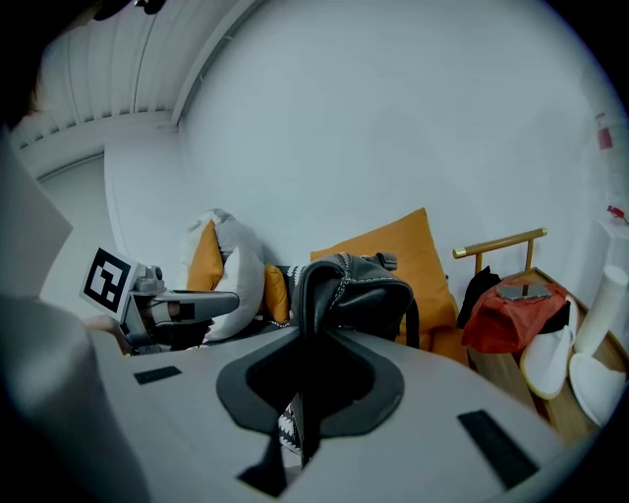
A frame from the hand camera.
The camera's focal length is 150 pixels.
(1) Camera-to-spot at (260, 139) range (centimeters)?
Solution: about 68.9 centimetres
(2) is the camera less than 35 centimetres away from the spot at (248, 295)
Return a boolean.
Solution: false
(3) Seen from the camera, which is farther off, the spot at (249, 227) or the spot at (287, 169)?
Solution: the spot at (249, 227)
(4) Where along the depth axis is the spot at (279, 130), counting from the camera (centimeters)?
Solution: about 61.4 centimetres
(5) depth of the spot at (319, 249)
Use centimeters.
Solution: about 73.7 centimetres
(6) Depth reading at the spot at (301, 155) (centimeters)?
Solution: about 61.3 centimetres
